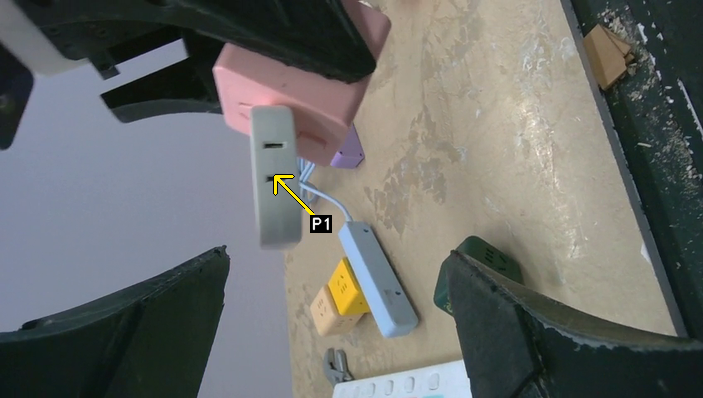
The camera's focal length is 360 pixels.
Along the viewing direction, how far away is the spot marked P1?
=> 12.7 centimeters.
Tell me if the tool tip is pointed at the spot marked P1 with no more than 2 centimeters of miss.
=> No.
